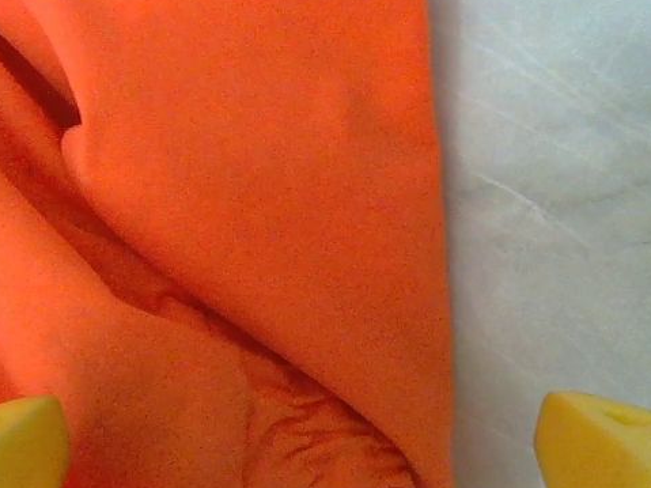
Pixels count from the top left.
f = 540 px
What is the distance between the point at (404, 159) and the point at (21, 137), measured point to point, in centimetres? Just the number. 9.4
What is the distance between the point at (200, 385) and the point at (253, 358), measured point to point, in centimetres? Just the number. 1.6
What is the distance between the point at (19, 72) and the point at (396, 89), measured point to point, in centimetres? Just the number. 9.9
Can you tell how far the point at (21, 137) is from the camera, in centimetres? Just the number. 12.7
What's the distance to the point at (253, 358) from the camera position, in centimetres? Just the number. 12.0
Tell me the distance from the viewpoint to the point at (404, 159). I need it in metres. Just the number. 0.124
